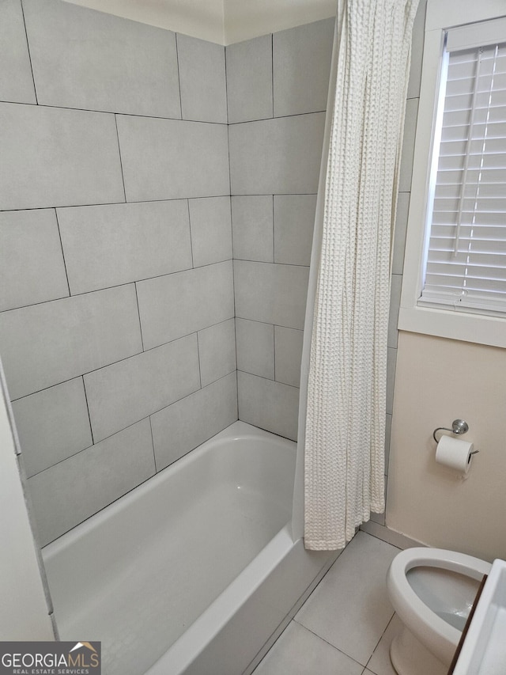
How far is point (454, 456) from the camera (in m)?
1.607
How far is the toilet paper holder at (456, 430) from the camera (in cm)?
163.4
